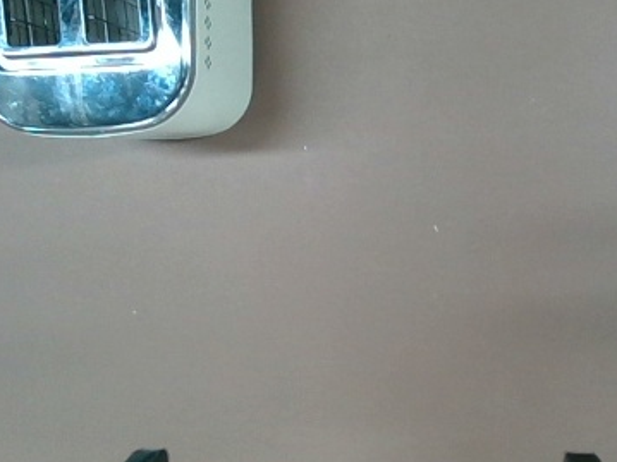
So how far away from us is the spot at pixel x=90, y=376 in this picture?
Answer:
That's 67.6 cm.
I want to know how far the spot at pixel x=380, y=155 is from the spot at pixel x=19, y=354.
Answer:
39.8 cm or so.
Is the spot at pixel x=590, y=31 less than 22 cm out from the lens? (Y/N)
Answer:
N.
